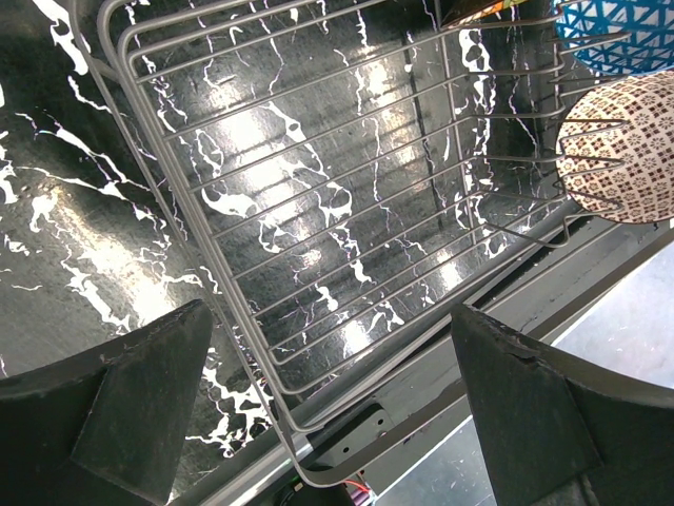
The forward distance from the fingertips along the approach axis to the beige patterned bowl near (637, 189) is 19 centimetres.
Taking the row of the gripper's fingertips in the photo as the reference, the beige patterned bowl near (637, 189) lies above it.
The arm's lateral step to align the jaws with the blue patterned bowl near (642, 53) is 22 centimetres to the right.
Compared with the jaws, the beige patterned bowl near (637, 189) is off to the right.
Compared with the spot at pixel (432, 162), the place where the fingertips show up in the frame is lower.
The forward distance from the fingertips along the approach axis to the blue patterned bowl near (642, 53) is 22 centimetres.
